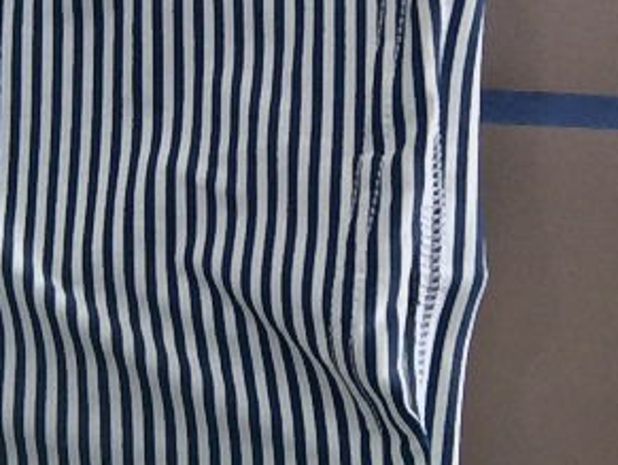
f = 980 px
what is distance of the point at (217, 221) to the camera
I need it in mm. 287 millimeters.
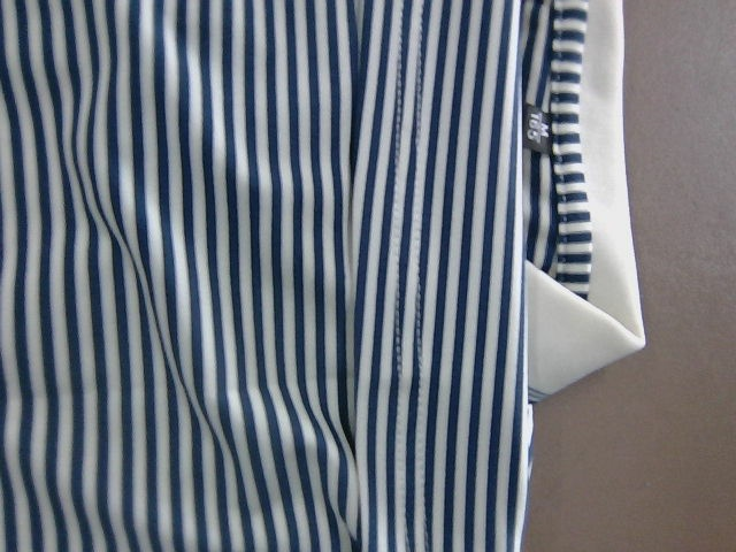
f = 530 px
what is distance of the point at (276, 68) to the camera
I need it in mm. 157 millimeters.
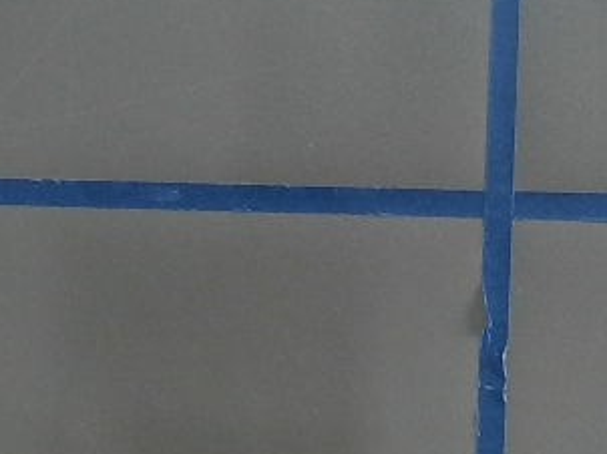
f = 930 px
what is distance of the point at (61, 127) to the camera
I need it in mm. 352 millimeters.
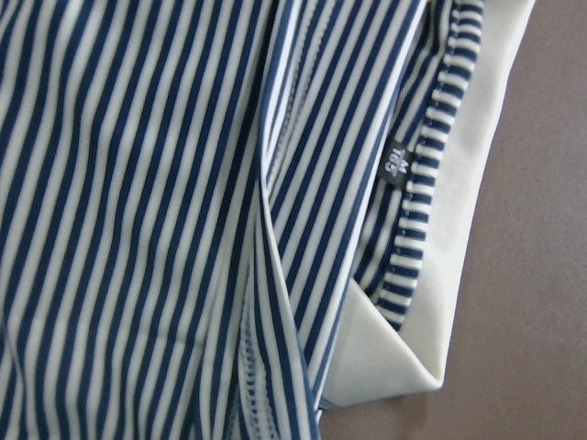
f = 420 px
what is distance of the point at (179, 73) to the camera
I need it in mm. 136 millimeters.
